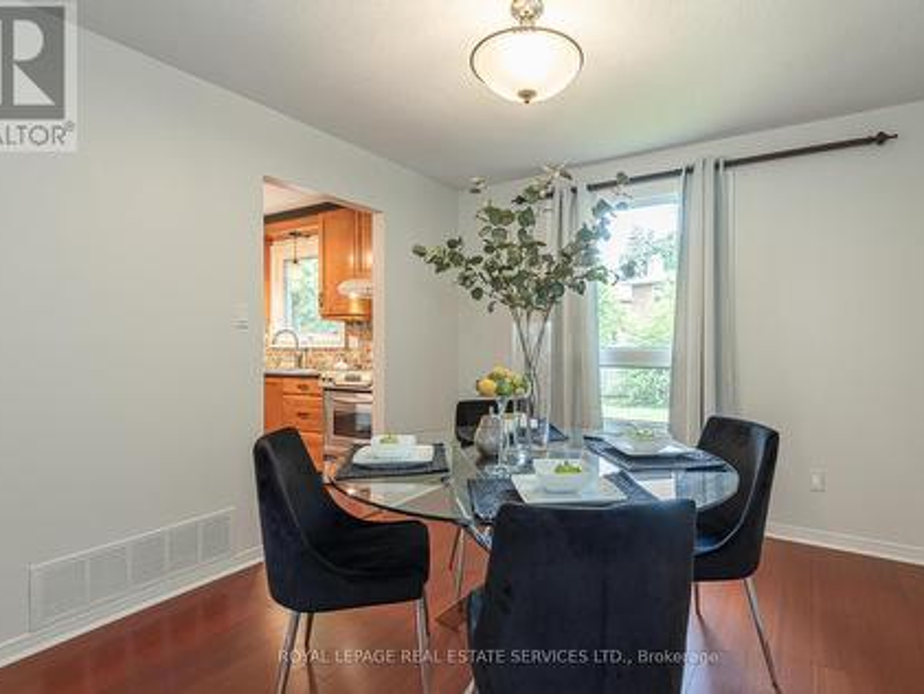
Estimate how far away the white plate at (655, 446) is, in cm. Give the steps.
Endpoints: (609, 446), (695, 449)
Real span ≈ 31.8 cm
Span in the image = √((695 - 609)² + (449 - 446)²) = 86 px
Focal length ≈ 510 px
Depth = focal length × real span / span in the image = 510 × 31.8 / 86 = 188.6 cm
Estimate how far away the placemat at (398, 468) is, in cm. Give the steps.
Endpoints: (336, 471), (448, 465)
Real span ≈ 37.5 cm
Span in the image = √((448 - 336)² + (471 - 465)²) = 112 px
Depth = focal length × real span / span in the image = 510 × 37.5 / 112 = 170.8 cm
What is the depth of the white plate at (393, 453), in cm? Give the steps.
Endpoints: (352, 455), (434, 455)
Real span ≈ 28.1 cm
Span in the image = 434 - 352 = 82 px
Depth = focal length × real span / span in the image = 510 × 28.1 / 82 = 174.8 cm
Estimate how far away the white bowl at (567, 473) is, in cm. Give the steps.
Endpoints: (534, 474), (595, 474)
Real span ≈ 15.9 cm
Span in the image = 595 - 534 = 61 px
Depth = focal length × real span / span in the image = 510 × 15.9 / 61 = 132.9 cm
